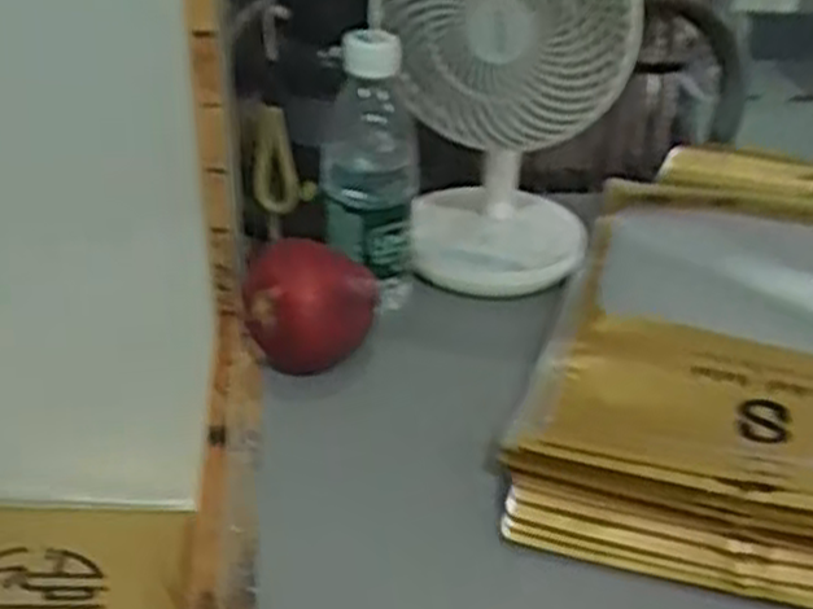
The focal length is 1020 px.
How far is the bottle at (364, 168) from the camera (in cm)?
65.5
